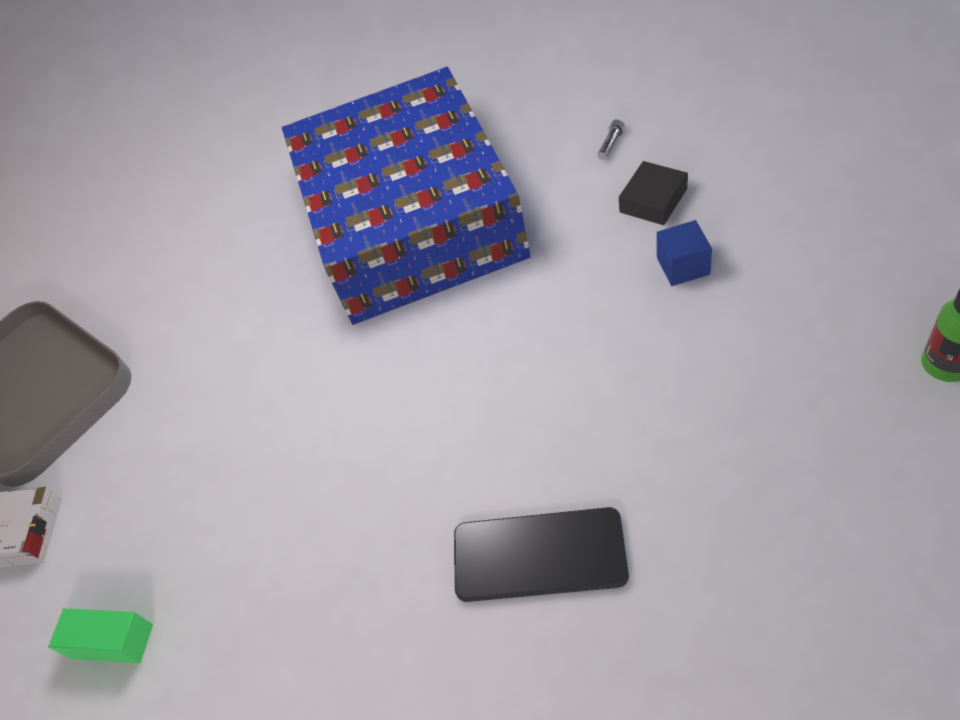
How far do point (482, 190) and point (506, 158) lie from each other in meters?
0.186

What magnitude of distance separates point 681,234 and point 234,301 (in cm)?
51.5

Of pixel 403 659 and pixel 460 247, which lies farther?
pixel 460 247

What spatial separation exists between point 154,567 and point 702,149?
0.753 m

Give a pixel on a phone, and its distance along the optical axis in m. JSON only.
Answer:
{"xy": [539, 555], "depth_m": 0.741}

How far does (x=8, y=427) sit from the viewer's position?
94.4cm

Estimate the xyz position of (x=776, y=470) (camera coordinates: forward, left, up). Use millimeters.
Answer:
(756, -264, -98)

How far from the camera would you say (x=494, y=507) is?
0.784 meters

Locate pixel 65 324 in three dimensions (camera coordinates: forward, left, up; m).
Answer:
(1.022, 0.499, 0.043)

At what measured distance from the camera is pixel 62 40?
4.667 ft

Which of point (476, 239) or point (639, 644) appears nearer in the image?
point (639, 644)

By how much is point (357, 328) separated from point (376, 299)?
0.042m

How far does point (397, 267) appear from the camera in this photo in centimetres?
89.8

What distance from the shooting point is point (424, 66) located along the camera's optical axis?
1198 mm

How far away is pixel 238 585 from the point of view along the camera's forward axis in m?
0.785

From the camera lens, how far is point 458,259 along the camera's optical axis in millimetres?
918

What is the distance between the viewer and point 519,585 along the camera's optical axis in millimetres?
729

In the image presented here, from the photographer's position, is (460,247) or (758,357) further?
(460,247)
